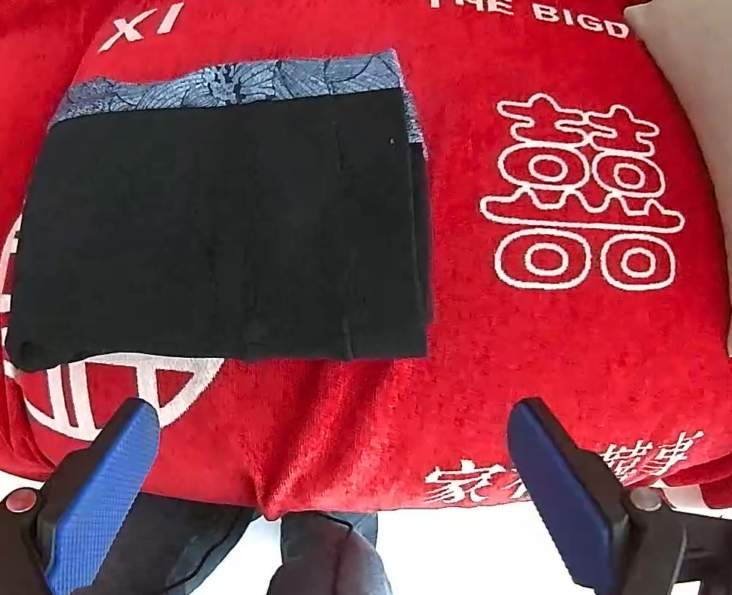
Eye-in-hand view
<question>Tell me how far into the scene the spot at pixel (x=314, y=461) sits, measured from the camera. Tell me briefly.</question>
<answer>I'd estimate 0.315 metres.</answer>
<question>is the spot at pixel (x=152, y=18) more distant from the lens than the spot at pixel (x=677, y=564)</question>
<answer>yes</answer>
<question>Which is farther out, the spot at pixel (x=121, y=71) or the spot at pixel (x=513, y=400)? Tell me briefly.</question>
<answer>It's the spot at pixel (x=121, y=71).</answer>
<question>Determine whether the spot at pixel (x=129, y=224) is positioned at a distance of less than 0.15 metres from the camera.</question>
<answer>no</answer>
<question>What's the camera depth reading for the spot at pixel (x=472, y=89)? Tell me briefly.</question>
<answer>It's 0.350 metres away.</answer>
